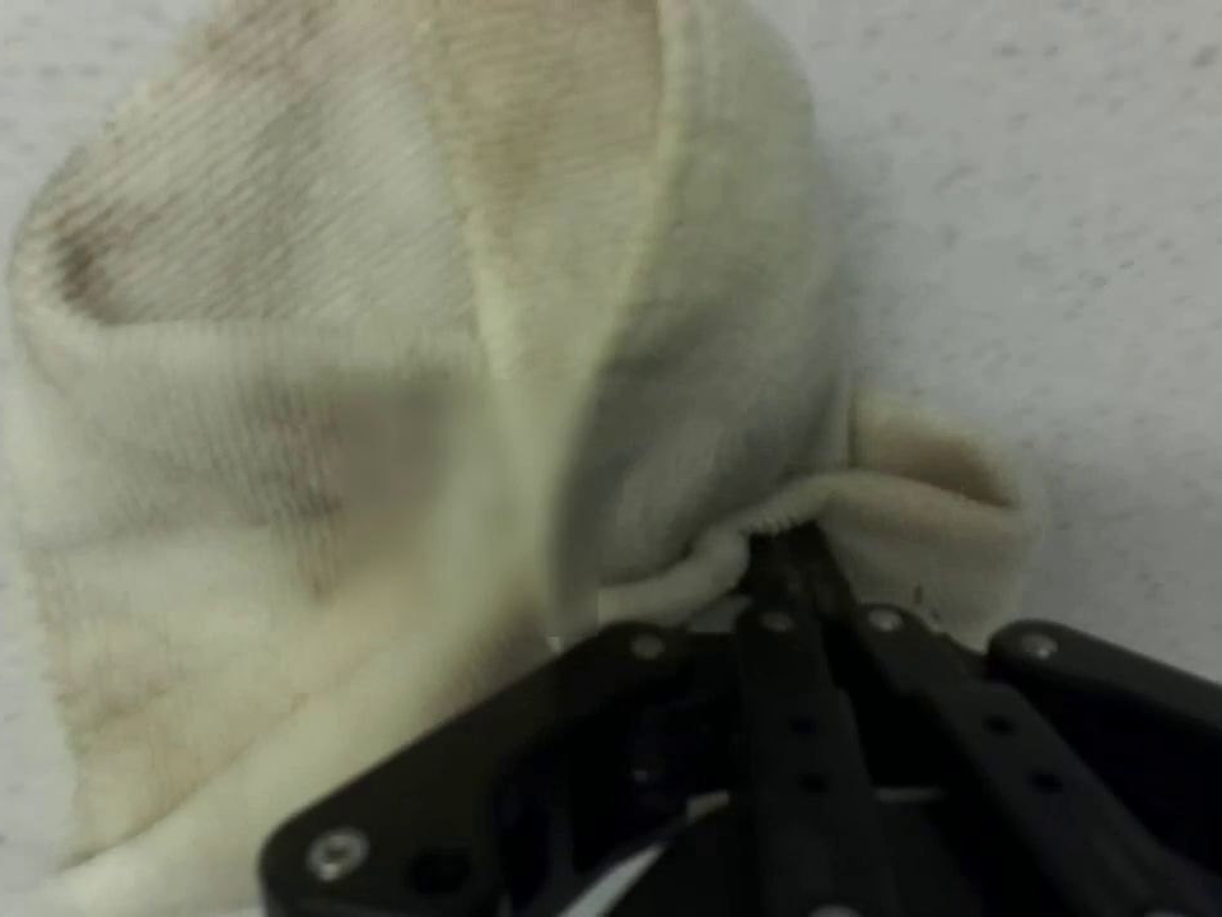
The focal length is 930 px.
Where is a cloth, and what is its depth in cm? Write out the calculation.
Location: (433, 386)
Endpoints: (22, 534), (831, 238)
Apparent span = sqrt((831 - 22)^2 + (534 - 238)^2) = 861 px
Physical span: about 14.1 cm
Distance = focal length * physical span / apparent span = 930 * 14.1 / 861 = 15.2 cm
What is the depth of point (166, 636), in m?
0.158
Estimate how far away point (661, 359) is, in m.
0.142
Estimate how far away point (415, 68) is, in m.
0.136
